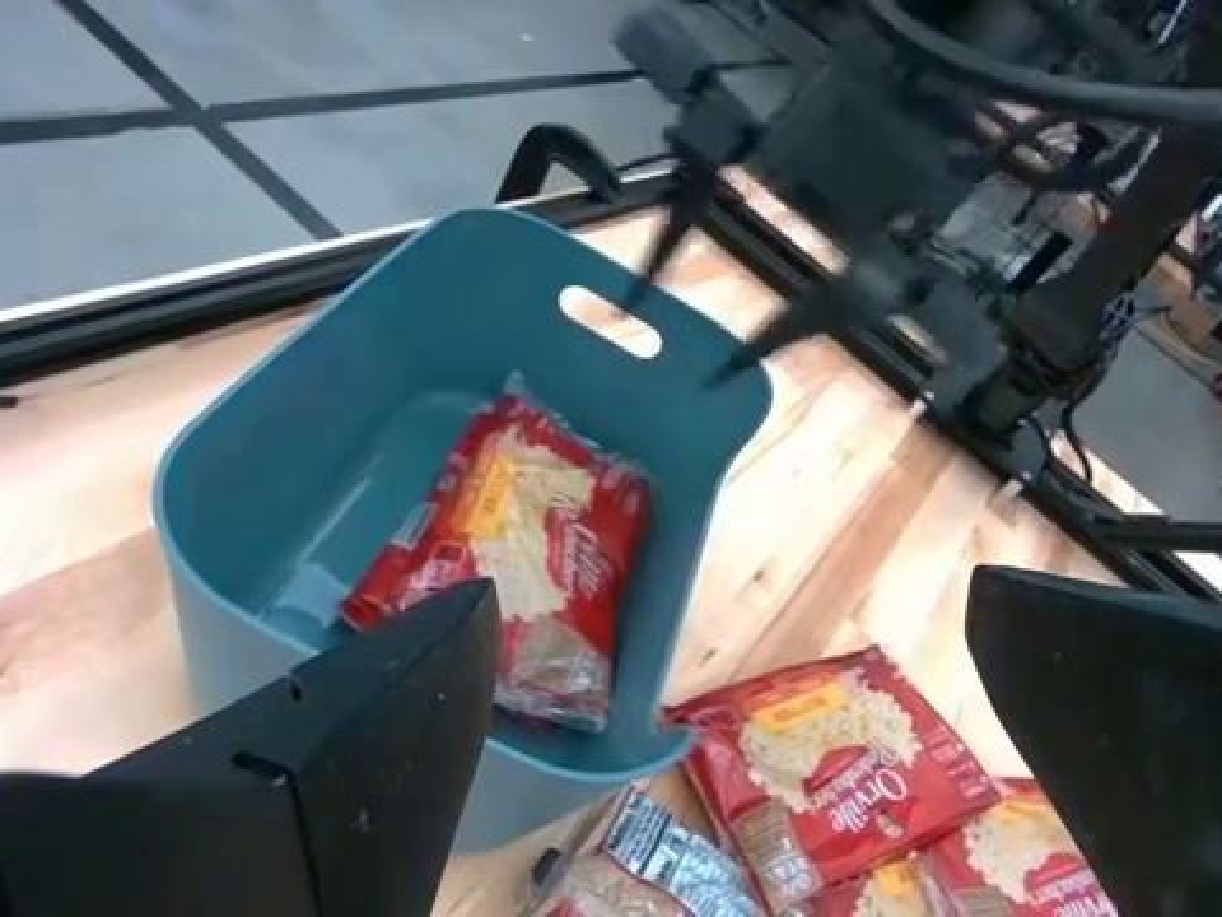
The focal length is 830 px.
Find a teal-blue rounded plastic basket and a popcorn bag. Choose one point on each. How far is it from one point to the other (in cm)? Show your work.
Teal-blue rounded plastic basket: at (301, 467), depth ≈ 36.9 cm
Popcorn bag: at (838, 775), depth ≈ 39.9 cm
Gap in the image plane ≈ 28.9 cm
Depth gap = 39.9 - 36.9 = 3.0 cm
Total distance = √(gap in the image plane² + depth gap²) = √(28.9² + 3.0²) = 29.1 cm
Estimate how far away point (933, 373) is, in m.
0.797
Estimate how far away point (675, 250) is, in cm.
34.7
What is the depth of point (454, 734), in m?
0.089
